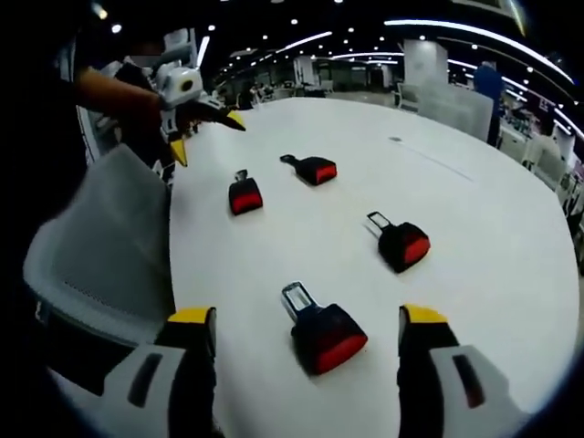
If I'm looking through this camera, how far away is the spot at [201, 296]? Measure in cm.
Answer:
18.7 cm.
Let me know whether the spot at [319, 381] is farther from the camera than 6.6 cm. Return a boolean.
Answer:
True
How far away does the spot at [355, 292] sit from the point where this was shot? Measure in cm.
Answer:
17.7 cm.
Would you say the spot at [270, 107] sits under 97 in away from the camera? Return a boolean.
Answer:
True
